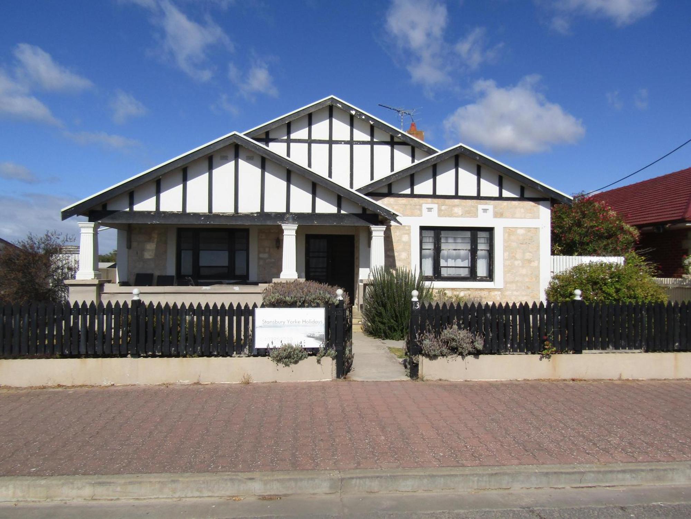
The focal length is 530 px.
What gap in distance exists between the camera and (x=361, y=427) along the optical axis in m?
6.05

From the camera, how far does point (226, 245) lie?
48.3ft

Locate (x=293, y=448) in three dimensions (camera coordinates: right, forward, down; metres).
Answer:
(-0.53, 5.41, 1.92)

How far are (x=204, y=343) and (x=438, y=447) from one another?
4095 mm

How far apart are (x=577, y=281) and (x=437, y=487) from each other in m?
9.01

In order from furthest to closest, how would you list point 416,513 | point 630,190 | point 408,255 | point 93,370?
point 630,190 → point 408,255 → point 93,370 → point 416,513

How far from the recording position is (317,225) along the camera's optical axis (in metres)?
12.6

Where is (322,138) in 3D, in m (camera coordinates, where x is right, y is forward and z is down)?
(-0.70, 16.41, -3.74)

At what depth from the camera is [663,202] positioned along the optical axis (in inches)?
702

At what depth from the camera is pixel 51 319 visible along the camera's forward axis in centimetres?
800

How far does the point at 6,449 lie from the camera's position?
17.8ft

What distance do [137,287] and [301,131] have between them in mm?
6769

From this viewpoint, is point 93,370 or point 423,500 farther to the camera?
point 93,370

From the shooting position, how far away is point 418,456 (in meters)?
5.22

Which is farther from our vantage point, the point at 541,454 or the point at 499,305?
the point at 499,305

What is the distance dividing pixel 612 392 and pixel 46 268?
13298 millimetres

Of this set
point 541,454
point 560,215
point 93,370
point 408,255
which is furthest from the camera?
point 560,215

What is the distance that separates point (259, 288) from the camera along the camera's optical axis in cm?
1199

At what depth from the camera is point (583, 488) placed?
4879 mm

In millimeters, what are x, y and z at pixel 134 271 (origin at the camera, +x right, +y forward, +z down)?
(-5698, 14375, 323)

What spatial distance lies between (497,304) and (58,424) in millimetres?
10988

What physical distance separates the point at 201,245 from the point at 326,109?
573 centimetres
